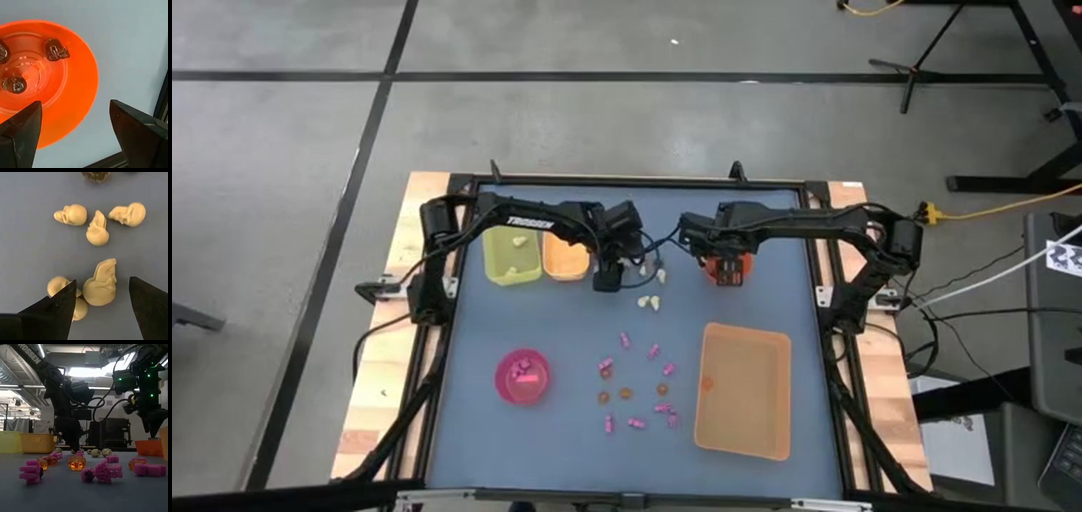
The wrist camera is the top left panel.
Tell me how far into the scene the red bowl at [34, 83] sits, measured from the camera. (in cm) 15.5
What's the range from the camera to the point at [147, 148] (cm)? 7.3
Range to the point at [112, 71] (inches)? 8.1
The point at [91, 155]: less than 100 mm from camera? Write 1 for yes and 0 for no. 0
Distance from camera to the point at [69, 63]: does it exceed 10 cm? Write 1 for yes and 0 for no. 1
